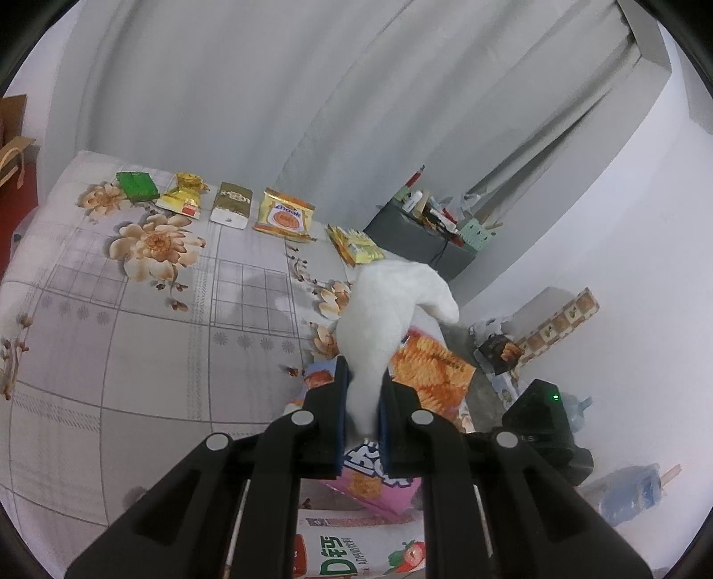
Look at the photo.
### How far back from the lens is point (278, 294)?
About 32.5 cm.

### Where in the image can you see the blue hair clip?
I can't tell, because I don't see any blue hair clip.

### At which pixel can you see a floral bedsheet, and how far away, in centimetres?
(133, 311), 19.7 cm

